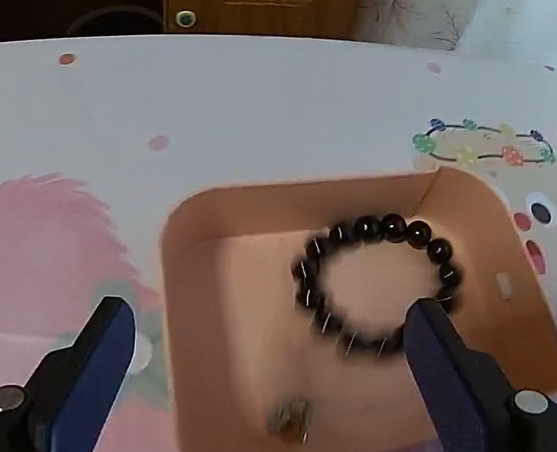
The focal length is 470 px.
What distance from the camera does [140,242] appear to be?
0.799ft

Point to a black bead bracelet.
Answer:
(378, 283)

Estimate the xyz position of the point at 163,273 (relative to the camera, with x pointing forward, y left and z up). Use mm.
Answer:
(186, 46, -20)

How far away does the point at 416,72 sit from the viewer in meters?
0.357

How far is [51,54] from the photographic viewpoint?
31.1 cm

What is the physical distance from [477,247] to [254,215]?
0.126m

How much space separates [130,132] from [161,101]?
0.111ft

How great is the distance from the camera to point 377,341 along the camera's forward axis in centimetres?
22.6

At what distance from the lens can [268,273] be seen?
0.800 feet

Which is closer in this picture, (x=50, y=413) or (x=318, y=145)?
(x=50, y=413)

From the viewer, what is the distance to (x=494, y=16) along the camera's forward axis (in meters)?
0.427

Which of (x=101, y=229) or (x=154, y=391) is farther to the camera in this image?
(x=101, y=229)

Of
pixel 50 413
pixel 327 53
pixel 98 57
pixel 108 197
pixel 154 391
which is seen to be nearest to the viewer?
pixel 50 413

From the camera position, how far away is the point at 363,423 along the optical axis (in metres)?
0.208

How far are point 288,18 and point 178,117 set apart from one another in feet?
1.850

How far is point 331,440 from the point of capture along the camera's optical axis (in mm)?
202

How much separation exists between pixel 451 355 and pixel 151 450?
0.502 ft

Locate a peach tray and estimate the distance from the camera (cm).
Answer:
(236, 280), 23.9 cm

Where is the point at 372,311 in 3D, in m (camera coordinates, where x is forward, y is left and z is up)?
(0.240, -0.049, -0.045)
